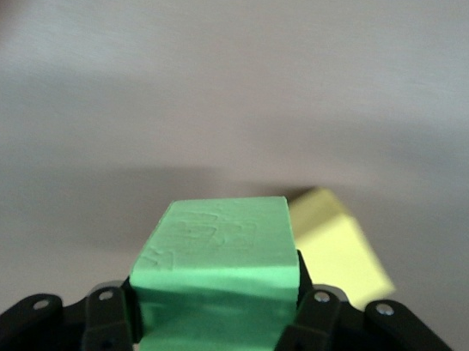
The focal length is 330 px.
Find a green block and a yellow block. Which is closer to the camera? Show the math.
Green block: at (215, 273), depth ~ 11.1 cm
Yellow block: at (341, 260), depth ~ 20.3 cm
Depths: 11.1 < 20.3
Closer: green block
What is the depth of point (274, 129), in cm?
24.7
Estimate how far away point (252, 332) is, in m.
0.116
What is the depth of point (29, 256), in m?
0.263
